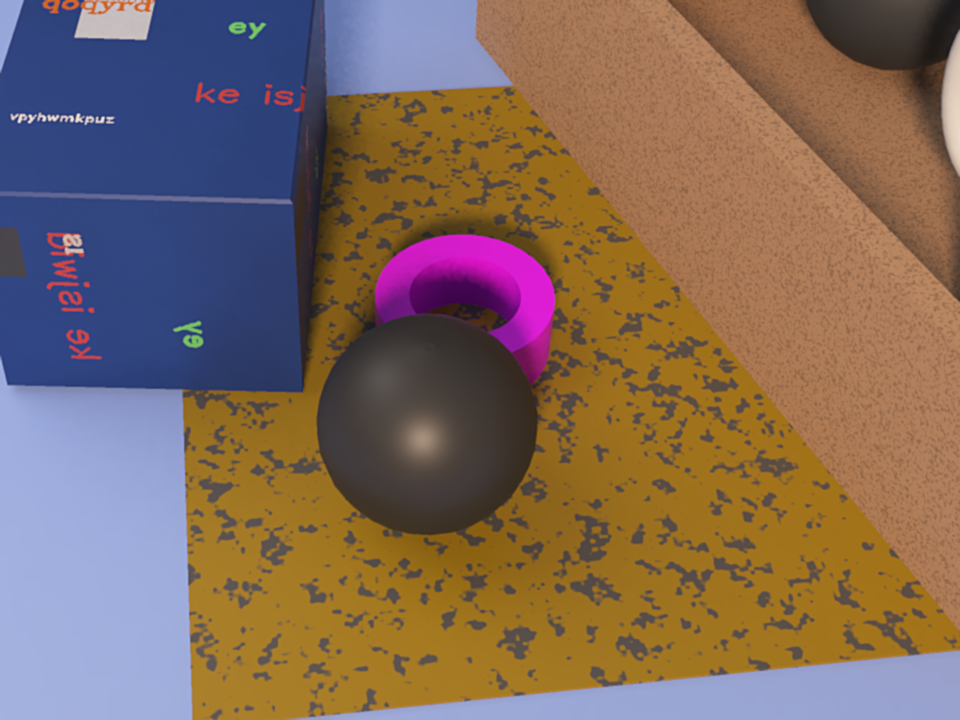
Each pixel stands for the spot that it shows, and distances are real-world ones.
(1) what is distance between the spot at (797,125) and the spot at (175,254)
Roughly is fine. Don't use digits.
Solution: Two hundred thirty-two millimetres
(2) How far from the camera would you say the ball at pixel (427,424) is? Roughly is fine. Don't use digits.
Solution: Three hundred ninety-nine millimetres
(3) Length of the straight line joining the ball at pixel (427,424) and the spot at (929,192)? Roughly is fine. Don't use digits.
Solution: Two hundred twenty-three millimetres
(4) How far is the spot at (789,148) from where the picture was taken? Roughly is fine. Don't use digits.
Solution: Four hundred thirty-seven millimetres
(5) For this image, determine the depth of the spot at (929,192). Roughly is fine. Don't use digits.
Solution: Five hundred thirty-nine millimetres
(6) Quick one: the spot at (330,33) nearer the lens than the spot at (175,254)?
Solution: No
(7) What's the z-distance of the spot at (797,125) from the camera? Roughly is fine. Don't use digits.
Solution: Five hundred sixty millimetres
